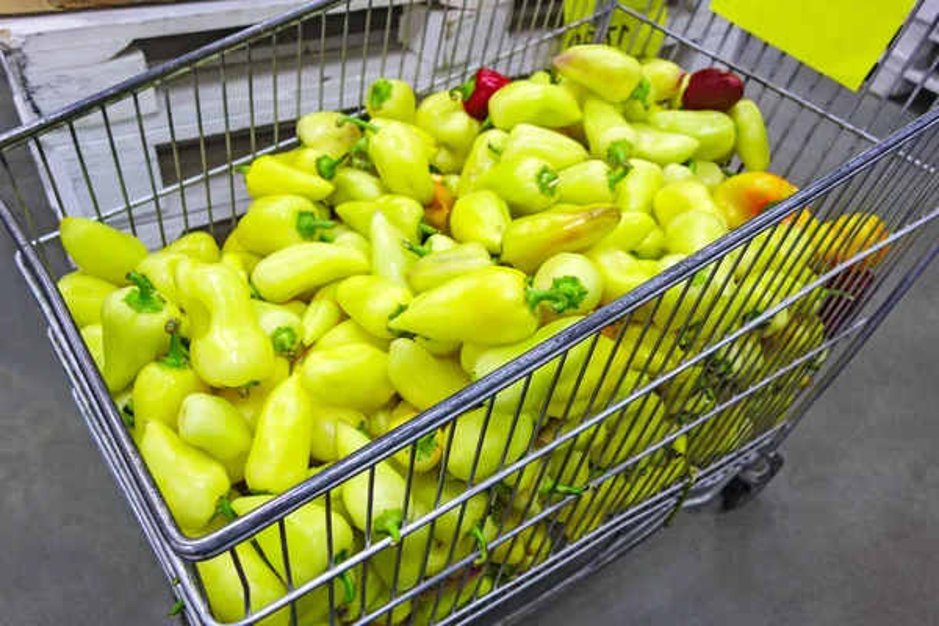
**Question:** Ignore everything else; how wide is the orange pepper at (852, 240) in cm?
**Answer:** About 7.3cm.

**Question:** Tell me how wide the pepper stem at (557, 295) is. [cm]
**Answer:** About 2.8cm.

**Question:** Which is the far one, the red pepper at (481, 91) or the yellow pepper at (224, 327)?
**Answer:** The red pepper.

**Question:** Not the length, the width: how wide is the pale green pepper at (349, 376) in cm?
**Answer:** About 5.7cm.

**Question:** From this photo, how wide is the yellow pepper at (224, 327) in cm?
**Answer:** About 6.5cm.

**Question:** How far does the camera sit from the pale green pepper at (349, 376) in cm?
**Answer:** About 94.6cm.

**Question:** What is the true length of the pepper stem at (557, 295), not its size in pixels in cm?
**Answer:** About 5.2cm.

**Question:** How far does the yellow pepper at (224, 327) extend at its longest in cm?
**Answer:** About 11.3cm.

